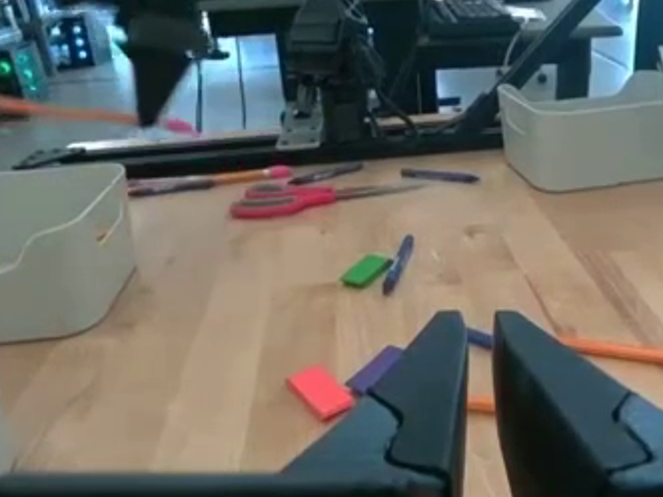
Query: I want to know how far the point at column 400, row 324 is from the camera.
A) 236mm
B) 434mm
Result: B)
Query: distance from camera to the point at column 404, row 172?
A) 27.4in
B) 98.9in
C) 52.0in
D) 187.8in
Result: A)
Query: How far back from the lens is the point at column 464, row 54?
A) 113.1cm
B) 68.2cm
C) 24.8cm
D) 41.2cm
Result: A)
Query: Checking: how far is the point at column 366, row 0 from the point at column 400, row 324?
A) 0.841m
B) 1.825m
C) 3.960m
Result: A)
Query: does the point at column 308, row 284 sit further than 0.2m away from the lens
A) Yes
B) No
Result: A)
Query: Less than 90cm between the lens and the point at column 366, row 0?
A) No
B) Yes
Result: A)
